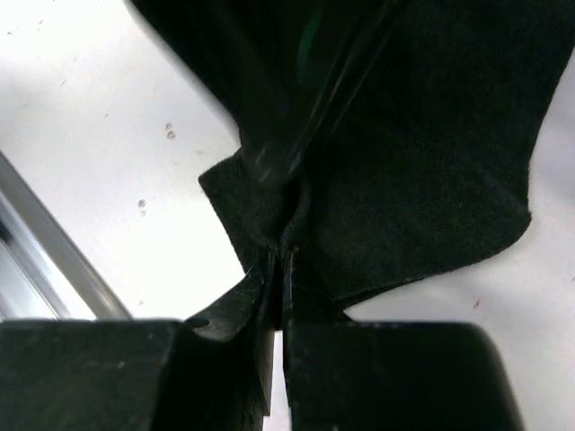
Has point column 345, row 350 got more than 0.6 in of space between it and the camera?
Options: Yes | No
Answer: Yes
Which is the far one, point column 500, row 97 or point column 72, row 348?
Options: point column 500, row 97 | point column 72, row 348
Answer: point column 500, row 97
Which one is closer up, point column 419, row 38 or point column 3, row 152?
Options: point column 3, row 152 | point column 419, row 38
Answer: point column 419, row 38
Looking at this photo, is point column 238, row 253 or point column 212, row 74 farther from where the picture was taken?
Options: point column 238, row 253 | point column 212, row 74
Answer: point column 238, row 253
